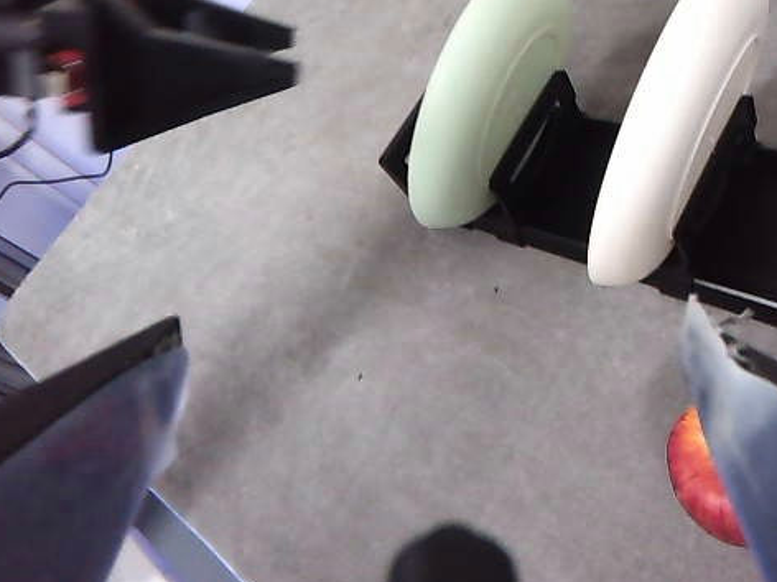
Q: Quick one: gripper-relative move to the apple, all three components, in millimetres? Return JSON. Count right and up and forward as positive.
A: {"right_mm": 123, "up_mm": -185, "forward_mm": 166}
